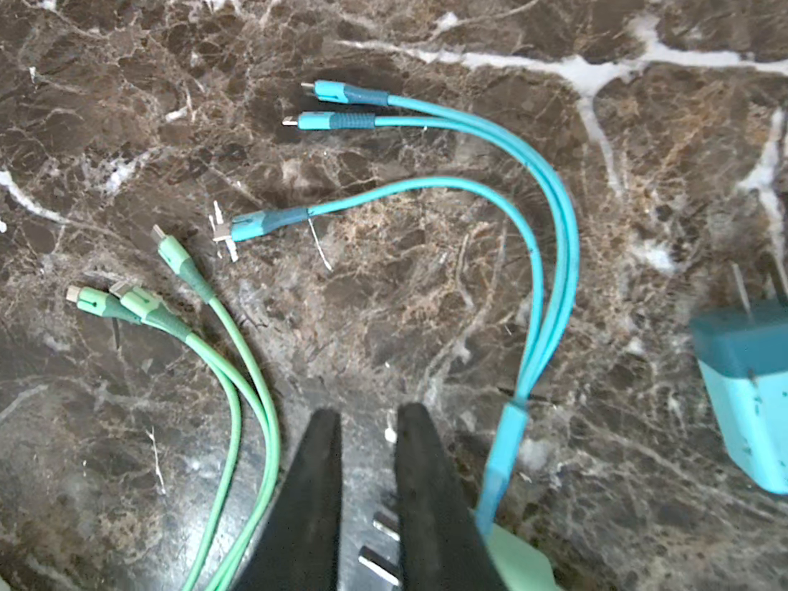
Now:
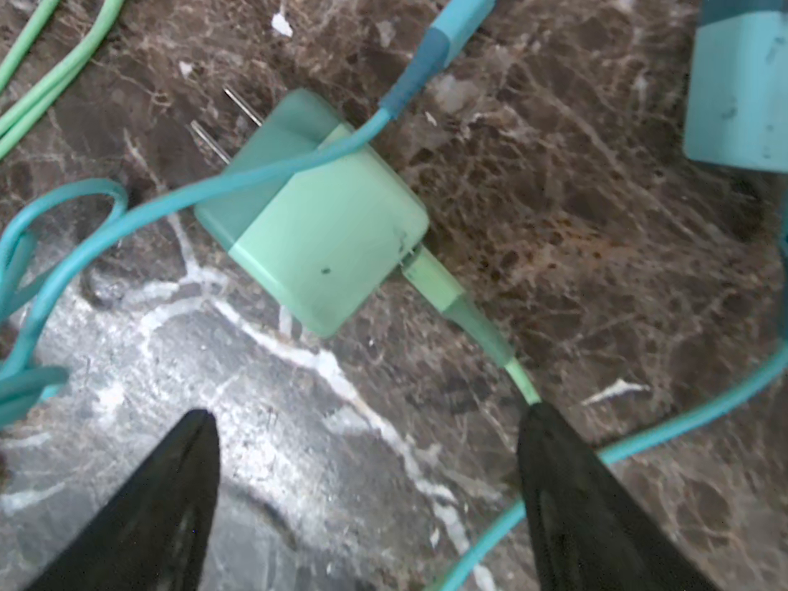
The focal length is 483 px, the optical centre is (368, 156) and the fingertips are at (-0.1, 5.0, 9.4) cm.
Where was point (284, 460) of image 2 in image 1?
out of view
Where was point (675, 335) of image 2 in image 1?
out of view
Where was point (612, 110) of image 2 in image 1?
[660, 431]
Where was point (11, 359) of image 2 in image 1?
out of view
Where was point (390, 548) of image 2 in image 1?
out of view
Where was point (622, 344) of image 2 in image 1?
out of view
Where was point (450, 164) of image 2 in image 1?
[553, 510]
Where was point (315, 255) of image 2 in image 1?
out of view
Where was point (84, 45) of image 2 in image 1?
[262, 502]
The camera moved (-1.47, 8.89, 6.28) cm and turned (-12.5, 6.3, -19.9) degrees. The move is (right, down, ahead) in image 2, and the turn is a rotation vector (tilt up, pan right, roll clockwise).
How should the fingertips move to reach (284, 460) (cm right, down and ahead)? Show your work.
Match in image 1: out of view, so can't triangulate
Estimated depth ~ 14.6 cm
Right of the camera ~ -2.5 cm
Down from the camera ~ 8.6 cm
From the fingertips = (right, down, depth) - fingertips = (-2.5, 8.6, 14.6) - (-0.1, 5.0, 9.4) = (-2.4, 3.6, 5.2) cm
Between the fingers? no
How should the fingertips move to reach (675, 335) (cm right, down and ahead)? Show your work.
Match in image 1: out of view, so can't triangulate
Estimated depth ~ 13.4 cm
Right of the camera ~ 8.5 cm
Down from the camera ~ 4.6 cm
From the fingertips = (right, down, depth) - fingertips = (8.5, 4.6, 13.4) - (-0.1, 5.0, 9.4) = (8.6, -0.4, 4.0) cm
Between the fingers? no
